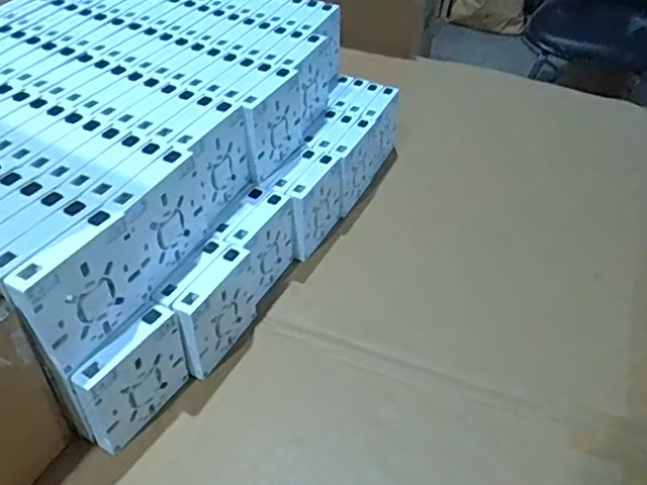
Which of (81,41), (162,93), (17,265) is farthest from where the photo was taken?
(81,41)

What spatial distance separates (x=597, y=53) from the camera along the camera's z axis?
1.984m

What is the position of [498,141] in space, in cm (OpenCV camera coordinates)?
(31.8, -18.2, 104.3)

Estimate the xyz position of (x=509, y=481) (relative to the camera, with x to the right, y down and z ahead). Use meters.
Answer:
(0.144, 0.185, 0.445)

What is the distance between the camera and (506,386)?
1.663 feet

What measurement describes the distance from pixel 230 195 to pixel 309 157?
0.353 feet

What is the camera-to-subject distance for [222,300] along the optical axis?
0.497 m

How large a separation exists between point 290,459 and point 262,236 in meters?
0.197

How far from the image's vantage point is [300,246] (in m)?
0.609

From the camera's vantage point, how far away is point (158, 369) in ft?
1.532

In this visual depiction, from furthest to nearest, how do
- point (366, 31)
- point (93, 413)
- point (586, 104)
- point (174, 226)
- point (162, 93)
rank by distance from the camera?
point (366, 31) > point (586, 104) > point (162, 93) > point (174, 226) > point (93, 413)

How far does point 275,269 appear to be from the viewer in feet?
1.941

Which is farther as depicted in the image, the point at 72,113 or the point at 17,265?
the point at 72,113

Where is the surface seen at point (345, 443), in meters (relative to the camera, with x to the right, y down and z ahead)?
(0.018, 0.162, 0.469)

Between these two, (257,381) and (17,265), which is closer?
(17,265)

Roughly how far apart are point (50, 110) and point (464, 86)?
2.337 ft

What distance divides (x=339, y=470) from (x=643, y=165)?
67.0 cm

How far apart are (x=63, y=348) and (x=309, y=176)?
291 mm

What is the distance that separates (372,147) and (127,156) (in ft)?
1.058

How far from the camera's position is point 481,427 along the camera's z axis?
47.5 cm

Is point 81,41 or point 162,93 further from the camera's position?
point 81,41

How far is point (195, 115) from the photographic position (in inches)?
20.08

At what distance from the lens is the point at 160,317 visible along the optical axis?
0.450 m
